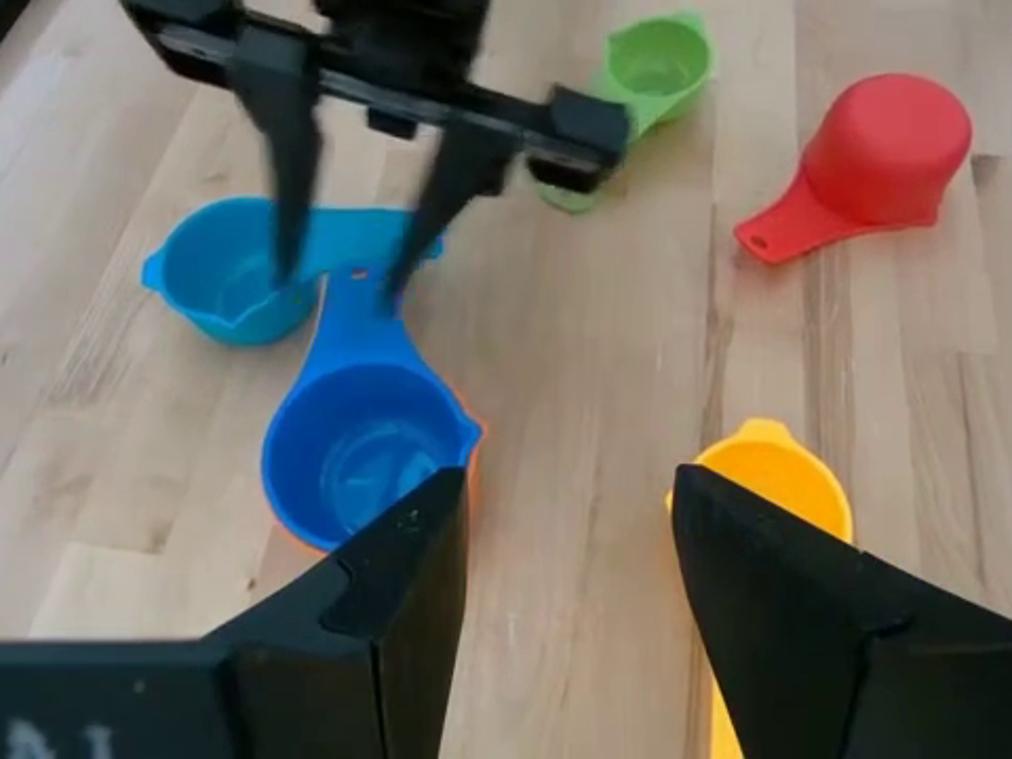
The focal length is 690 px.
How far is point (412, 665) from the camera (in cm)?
7.0
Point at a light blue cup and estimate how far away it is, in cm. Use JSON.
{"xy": [211, 266], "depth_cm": 35.2}
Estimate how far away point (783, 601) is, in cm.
7.2
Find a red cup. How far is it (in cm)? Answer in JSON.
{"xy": [886, 154], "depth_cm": 33.7}
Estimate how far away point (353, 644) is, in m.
0.056
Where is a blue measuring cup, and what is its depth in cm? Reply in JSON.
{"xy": [370, 429], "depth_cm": 30.0}
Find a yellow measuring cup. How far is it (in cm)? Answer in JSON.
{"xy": [760, 456], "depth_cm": 28.3}
